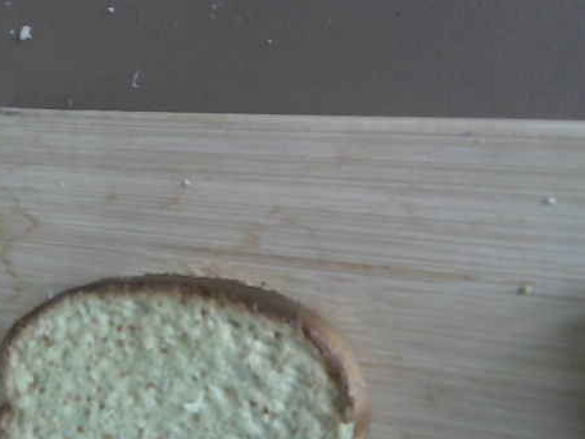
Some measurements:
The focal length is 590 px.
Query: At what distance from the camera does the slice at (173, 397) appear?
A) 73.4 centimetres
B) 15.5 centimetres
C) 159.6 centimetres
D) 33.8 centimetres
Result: B)
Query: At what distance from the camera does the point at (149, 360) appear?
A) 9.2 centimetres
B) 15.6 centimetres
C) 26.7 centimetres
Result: B)
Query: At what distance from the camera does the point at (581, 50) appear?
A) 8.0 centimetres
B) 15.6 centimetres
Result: B)
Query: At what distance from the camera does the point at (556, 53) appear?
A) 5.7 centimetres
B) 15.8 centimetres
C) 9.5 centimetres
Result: B)
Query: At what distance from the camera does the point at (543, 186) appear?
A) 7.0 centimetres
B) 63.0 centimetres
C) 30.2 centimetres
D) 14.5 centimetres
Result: D)
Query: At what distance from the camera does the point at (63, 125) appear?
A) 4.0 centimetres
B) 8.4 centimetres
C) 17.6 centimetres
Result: C)
